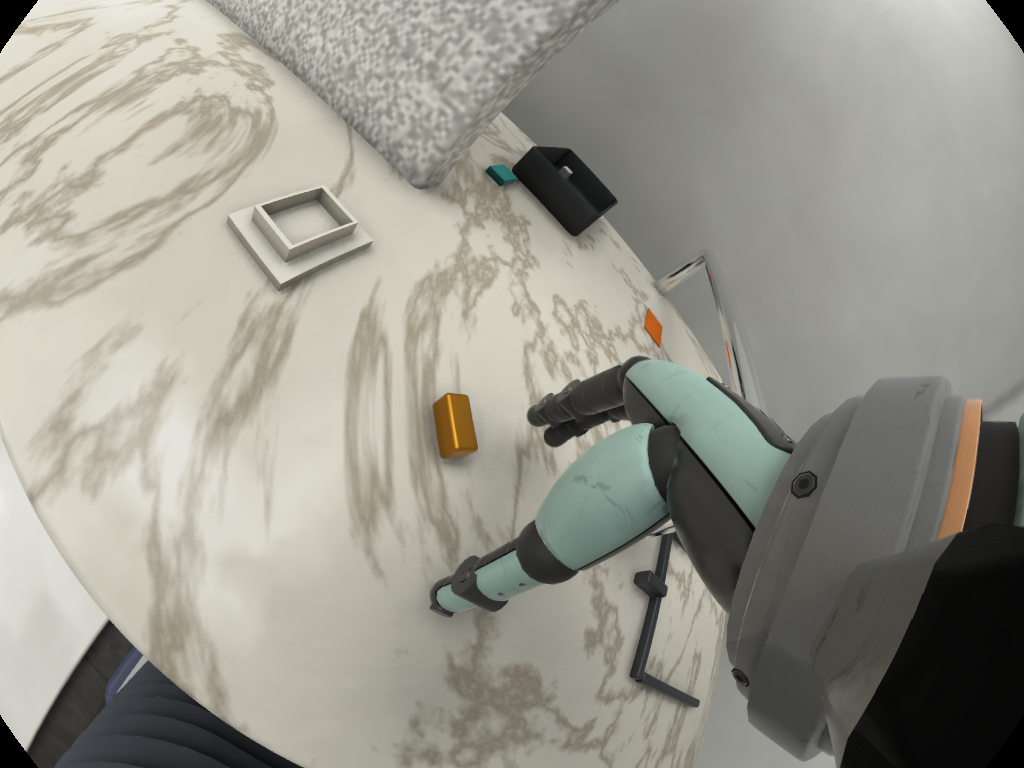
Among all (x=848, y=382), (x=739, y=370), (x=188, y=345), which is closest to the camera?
(x=188, y=345)

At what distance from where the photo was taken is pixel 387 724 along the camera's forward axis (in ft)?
0.316

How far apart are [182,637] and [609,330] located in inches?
15.63

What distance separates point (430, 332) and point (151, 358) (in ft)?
0.489

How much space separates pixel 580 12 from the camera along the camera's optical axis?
0.145m

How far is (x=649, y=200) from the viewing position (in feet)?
2.271

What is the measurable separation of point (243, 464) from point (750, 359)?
0.319 m

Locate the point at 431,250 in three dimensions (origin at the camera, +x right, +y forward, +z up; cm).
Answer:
(-5.6, 23.9, 9.3)

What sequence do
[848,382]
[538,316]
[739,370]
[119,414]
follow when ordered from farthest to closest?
1. [848,382]
2. [538,316]
3. [739,370]
4. [119,414]

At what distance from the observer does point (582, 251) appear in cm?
42.4

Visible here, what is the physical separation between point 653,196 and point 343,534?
81.5 cm

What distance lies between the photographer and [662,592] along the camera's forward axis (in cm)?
22.2

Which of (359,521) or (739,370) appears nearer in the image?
(359,521)

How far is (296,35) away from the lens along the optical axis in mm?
194

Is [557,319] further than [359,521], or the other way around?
[557,319]

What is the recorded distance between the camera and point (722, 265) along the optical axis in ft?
2.300

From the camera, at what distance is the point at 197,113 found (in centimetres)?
13.9

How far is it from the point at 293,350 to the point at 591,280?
13.06 inches

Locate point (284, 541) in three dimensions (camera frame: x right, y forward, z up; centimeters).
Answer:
(-8.6, 11.1, -5.9)

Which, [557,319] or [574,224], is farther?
[574,224]

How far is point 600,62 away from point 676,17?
205 mm

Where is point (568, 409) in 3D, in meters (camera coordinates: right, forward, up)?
(0.023, 0.151, -0.011)

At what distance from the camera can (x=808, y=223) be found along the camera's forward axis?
555mm
